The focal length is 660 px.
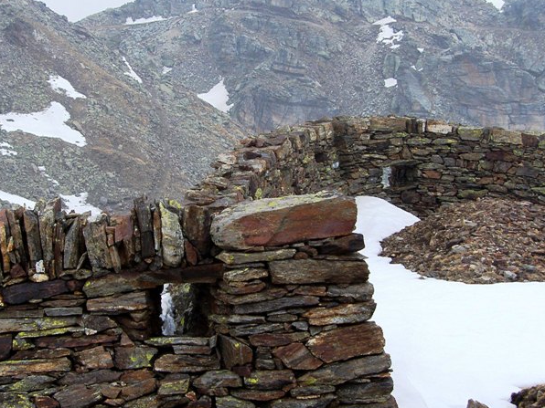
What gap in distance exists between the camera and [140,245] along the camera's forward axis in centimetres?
627

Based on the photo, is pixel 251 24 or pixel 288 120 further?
pixel 251 24

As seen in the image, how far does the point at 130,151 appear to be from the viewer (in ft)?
120

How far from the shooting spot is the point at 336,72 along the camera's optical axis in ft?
246

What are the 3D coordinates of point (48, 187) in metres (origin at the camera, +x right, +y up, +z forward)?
(-10.60, 0.78, 30.47)

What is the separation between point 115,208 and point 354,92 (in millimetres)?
45599

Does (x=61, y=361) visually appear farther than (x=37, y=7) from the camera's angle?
No

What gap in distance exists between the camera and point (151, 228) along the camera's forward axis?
20.6 ft

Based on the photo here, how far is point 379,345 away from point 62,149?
1208 inches

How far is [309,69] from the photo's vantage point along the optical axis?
244 ft

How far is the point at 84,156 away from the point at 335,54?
48.8 metres

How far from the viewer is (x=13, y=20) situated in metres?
47.0

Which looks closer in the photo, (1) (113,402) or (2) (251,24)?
(1) (113,402)

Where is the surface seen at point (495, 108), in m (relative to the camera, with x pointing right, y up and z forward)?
(24.23, 10.50, 73.38)

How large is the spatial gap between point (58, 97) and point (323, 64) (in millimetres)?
41180

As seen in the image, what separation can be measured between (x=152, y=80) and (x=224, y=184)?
144 ft

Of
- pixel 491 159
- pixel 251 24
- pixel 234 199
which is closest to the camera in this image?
pixel 234 199

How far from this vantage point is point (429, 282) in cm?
1111

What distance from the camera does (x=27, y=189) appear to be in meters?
29.9

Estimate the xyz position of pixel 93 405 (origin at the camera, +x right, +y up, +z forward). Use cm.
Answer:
(-172, -194, 620)

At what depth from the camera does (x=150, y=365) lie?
6.29 metres

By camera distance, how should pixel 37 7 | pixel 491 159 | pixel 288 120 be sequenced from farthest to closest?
pixel 288 120 > pixel 37 7 > pixel 491 159

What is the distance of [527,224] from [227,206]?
26.9 feet
